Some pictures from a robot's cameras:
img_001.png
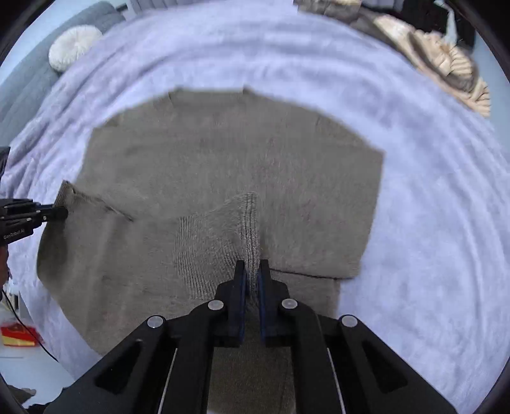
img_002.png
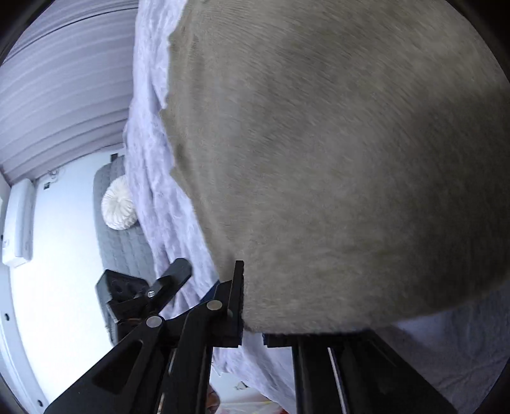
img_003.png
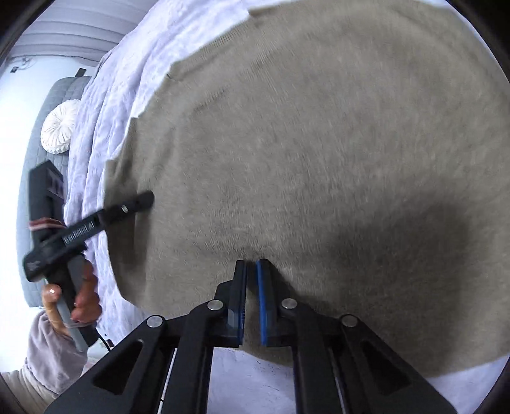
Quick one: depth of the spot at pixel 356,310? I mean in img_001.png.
Approximately 13.9 centimetres.

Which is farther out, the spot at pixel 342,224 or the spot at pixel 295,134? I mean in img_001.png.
The spot at pixel 295,134.

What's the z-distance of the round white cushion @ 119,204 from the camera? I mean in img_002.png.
Approximately 93.2 centimetres.

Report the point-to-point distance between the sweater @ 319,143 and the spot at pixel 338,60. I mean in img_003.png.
Approximately 6.7 centimetres.

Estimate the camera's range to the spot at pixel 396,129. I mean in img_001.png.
Approximately 19.3 centimetres.

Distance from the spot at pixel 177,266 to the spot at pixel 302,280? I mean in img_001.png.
Approximately 10.4 centimetres.

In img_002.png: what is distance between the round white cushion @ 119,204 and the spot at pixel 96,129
Approximately 106.4 centimetres.

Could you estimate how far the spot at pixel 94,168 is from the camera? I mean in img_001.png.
Approximately 21.6 centimetres.

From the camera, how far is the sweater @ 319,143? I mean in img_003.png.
Approximately 10.2 centimetres.

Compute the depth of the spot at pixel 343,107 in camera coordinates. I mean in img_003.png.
Approximately 9.3 centimetres.

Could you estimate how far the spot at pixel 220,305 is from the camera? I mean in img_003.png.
Approximately 8.0 centimetres.

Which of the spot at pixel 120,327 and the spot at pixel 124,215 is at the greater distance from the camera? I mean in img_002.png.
The spot at pixel 124,215.

